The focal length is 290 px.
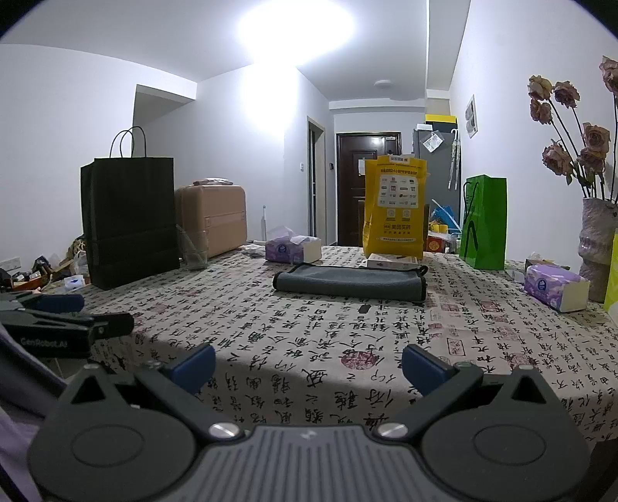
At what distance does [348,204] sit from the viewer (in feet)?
16.656

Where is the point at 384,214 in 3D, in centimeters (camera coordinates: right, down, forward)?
(21.1, -18.2, 79.3)

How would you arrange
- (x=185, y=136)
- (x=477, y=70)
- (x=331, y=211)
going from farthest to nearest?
1. (x=331, y=211)
2. (x=185, y=136)
3. (x=477, y=70)

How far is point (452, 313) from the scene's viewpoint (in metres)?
0.440

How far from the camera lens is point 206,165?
3.356 meters

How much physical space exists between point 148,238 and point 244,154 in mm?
2898

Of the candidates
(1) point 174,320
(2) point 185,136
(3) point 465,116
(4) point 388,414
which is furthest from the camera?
(2) point 185,136

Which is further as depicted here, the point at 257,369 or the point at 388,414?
the point at 257,369

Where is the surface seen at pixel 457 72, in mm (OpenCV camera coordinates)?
(1632, -2290, 2278)

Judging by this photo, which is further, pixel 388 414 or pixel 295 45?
pixel 295 45

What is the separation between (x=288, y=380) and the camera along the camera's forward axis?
0.299m

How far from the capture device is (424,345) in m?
0.344

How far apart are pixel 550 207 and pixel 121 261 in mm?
1493

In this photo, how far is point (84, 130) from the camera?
1826 mm

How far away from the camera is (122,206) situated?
23.16 inches

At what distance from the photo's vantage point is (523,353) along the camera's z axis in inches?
11.52

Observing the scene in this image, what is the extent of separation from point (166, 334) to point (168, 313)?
8.6cm

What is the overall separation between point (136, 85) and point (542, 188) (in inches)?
149.18

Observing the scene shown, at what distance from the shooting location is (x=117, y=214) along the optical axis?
1.901ft

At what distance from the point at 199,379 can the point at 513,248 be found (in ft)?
5.605

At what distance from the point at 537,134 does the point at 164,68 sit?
383.4 cm

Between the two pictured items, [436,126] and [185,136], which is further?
[185,136]

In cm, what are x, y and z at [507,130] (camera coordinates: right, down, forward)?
(114.8, -85.9, 121.6)
